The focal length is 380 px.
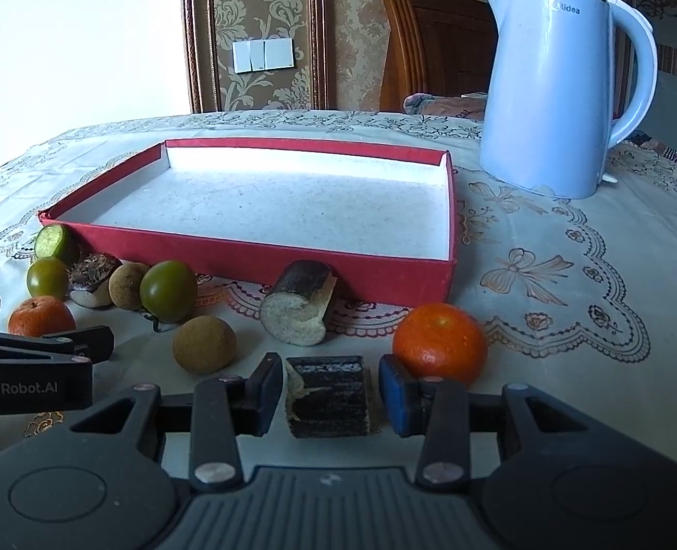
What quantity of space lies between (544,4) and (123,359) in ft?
1.466

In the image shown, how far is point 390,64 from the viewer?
1134mm

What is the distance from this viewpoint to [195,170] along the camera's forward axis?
39.9 centimetres

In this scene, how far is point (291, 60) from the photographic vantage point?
0.976 metres

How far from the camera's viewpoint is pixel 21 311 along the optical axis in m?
0.162

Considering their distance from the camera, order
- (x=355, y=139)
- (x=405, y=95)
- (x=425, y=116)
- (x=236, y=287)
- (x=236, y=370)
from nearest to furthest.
1. (x=236, y=370)
2. (x=236, y=287)
3. (x=355, y=139)
4. (x=425, y=116)
5. (x=405, y=95)

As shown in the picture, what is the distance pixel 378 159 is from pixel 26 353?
0.324 m

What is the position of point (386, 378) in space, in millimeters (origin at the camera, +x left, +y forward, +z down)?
(-15, 115, 32)

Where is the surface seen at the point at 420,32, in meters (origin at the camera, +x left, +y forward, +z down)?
(-0.278, 1.081, -0.799)

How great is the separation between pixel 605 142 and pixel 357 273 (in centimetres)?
34.3

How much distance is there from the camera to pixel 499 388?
0.543ft

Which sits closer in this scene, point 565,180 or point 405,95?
point 565,180

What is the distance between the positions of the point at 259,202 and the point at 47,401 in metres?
0.251

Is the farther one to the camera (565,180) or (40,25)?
(40,25)

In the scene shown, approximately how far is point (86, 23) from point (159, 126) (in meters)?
0.482

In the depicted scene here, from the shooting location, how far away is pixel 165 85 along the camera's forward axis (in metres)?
0.863

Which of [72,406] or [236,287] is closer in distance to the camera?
[72,406]

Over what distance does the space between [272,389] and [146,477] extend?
0.060m

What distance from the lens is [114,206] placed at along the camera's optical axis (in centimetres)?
33.4

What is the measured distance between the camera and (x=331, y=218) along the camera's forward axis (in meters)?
0.298

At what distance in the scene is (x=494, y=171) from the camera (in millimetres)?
388

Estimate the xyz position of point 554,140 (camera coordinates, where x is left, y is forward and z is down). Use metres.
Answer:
(-0.219, 0.332, -0.134)

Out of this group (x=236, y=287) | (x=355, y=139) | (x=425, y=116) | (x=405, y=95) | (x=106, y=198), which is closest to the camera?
(x=236, y=287)
